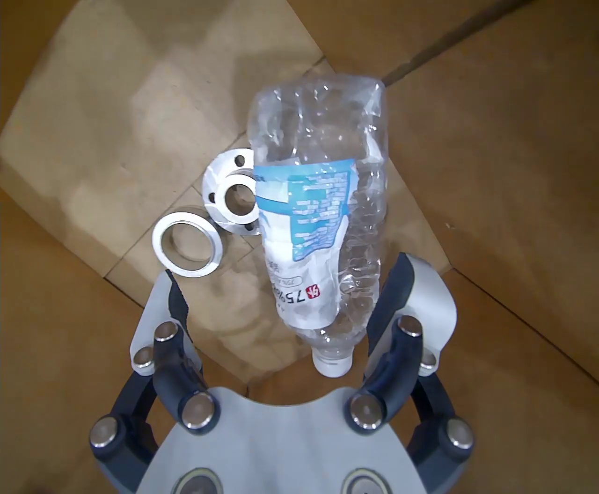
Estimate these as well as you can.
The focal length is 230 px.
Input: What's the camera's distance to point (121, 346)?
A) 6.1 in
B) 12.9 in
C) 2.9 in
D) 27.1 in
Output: A
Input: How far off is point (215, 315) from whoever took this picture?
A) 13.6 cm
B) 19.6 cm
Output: B
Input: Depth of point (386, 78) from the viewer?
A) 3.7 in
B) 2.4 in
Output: A
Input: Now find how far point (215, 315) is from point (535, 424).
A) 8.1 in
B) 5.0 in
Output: A
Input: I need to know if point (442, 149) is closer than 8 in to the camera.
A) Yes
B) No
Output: A
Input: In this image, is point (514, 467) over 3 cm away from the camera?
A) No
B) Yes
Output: B
